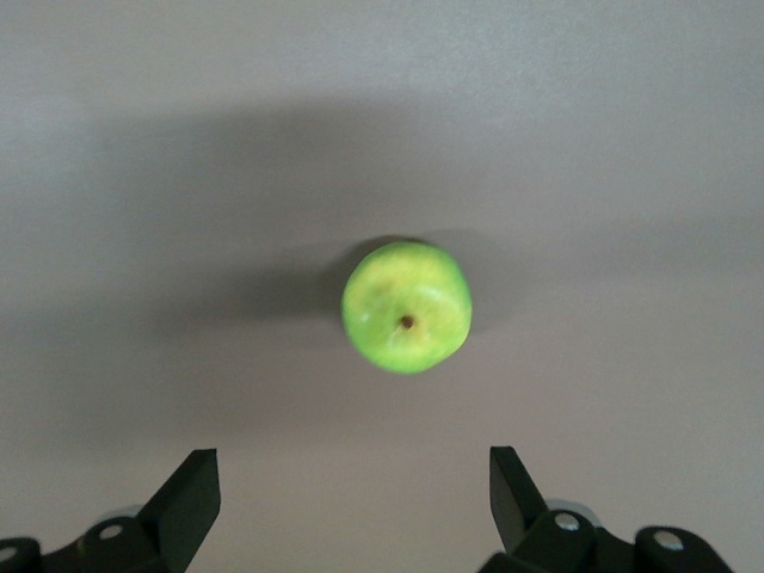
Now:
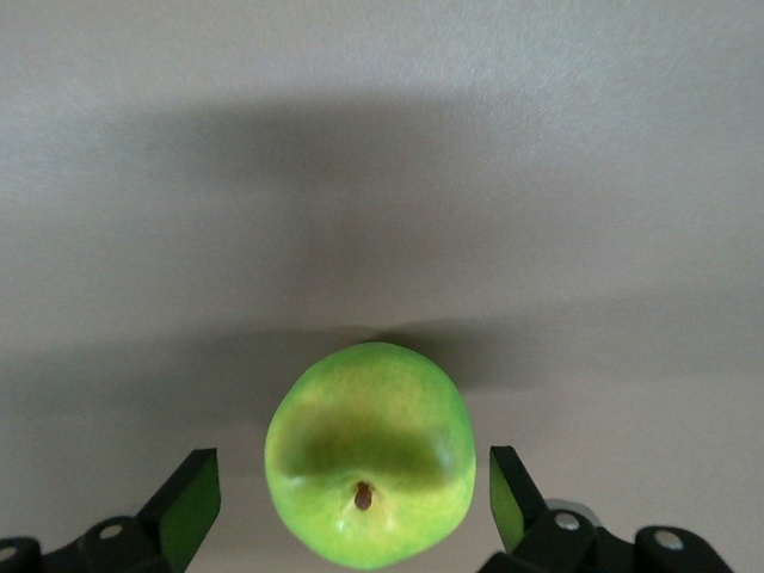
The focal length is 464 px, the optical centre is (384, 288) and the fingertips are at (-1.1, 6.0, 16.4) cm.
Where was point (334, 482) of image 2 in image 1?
[390, 314]
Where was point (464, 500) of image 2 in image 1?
[466, 324]
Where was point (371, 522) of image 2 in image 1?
[412, 337]
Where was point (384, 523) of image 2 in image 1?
[420, 336]
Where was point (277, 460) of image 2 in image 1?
[353, 305]
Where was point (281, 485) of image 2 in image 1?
[355, 320]
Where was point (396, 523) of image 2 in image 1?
[427, 335]
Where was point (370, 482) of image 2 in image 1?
[410, 315]
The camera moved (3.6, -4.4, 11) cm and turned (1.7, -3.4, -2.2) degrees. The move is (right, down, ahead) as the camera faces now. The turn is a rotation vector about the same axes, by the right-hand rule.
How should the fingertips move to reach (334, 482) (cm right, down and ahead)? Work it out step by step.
Same point in image 1: (390, 314)
Lens distortion: small
Corrected for the turn = (390, 314) rotated by (-1.7, 3.4, 2.2) degrees = (416, 329)
Shift in y = 329 - 482 = -153 px
Pixels from centre = 329 - 288 = 41 px
Depth = (focal length × move down - pixels from centre × move ahead) / shift = (464 × (-4.4) - 41 × 11) / (-153) = (-2041.6 - 451) / (-153) = -2492.6 / (-153) = 16.3 cm
Right of the camera = (x - centre x) × depth / focal length = (334 - 384) × 16.3 / 464 = -1.8 cm
Down from the camera = (y - centre y) × depth / focal length = (482 - 288) × 16.3 / 464 = 6.8 cm
Offset = (right, down, depth) - fingertips = (-1.8, 6.8, 16.3) - (-1.1, 6.0, 16.4) = (-0.7, 0.8, -0.1) cm
Between the fingers? yes
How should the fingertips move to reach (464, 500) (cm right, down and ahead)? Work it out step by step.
Same point in image 1: (466, 324)
Lens distortion: small
Corrected for the turn = (466, 324) rotated by (-1.7, 3.4, 2.2) degrees = (493, 342)
Shift in y = 342 - 500 = -158 px
Pixels from centre = 342 - 288 = 54 px
Depth = (focal length × move down - pixels from centre × move ahead) / shift = (464 × (-4.4) - 54 × 11) / (-158) = (-2041.6 - 594) / (-158) = -2635.6 / (-158) = 16.7 cm
Right of the camera = (x - centre x) × depth / focal length = (464 - 384) × 16.7 / 464 = 2.9 cm
Down from the camera = (y - centre y) × depth / focal length = (500 - 288) × 16.7 / 464 = 7.6 cm
Offset = (right, down, depth) - fingertips = (2.9, 7.6, 16.7) - (-1.1, 6.0, 16.4) = (4.0, 1.6, 0.3) cm
Between the fingers? maybe
